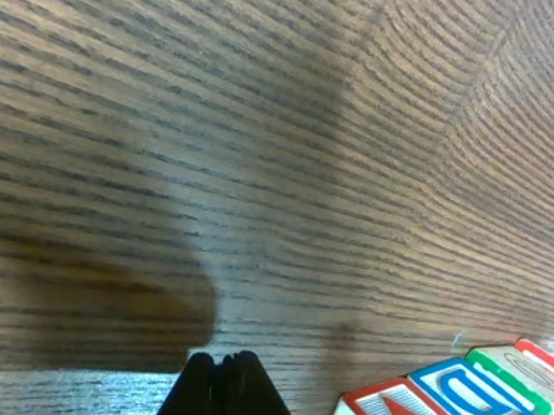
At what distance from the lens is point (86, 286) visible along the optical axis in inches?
3.04

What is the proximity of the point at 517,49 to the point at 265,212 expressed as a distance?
7.4 cm

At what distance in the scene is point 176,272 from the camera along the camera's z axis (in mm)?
87

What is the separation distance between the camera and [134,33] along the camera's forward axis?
6.5 centimetres

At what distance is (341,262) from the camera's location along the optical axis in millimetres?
114

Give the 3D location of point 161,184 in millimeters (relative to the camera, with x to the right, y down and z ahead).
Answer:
(-19, -4, 77)

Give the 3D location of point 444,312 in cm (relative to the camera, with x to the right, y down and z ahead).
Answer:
(5.2, 3.3, 15.7)

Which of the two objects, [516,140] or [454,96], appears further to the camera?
[516,140]

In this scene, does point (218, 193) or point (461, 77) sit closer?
point (218, 193)

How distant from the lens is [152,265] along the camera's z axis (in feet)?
0.274

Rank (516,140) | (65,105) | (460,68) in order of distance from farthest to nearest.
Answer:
1. (516,140)
2. (460,68)
3. (65,105)

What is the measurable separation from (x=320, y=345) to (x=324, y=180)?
4.8cm

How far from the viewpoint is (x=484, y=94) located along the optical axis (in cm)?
11.8

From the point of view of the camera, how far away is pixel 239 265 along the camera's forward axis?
96mm

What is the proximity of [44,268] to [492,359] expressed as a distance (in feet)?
0.525

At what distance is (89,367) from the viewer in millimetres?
85

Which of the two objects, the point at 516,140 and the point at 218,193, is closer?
the point at 218,193

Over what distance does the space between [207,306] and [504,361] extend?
0.131 meters

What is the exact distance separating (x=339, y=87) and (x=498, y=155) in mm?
65

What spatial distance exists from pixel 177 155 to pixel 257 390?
3.9cm

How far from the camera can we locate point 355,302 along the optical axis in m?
0.125

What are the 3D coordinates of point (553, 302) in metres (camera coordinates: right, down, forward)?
(0.114, 0.039, 0.210)

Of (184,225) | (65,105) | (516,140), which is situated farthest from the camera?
(516,140)
